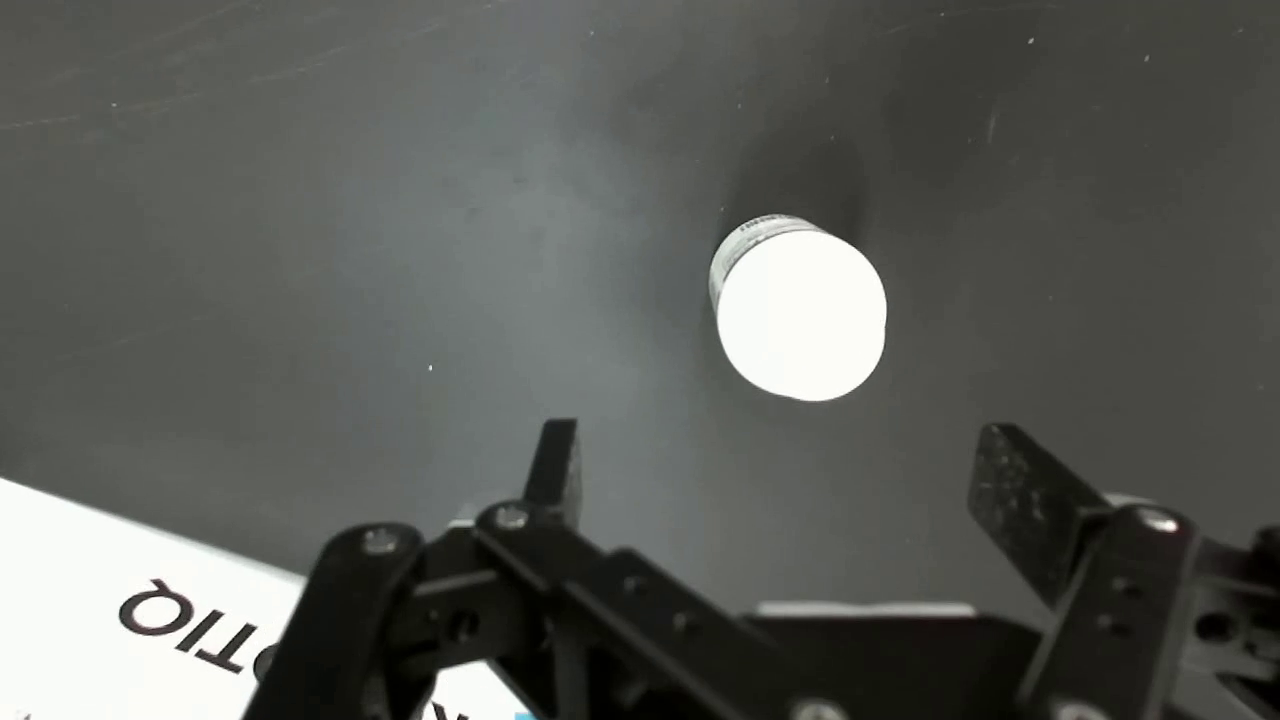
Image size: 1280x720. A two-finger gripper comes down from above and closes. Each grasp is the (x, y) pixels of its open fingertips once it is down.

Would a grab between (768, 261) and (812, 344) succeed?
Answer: No

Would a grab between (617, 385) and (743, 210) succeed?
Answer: No

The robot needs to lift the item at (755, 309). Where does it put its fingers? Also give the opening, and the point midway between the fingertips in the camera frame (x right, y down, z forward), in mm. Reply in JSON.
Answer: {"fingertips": [[703, 364], [887, 236]], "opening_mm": 75, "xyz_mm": [51, -21, 252]}

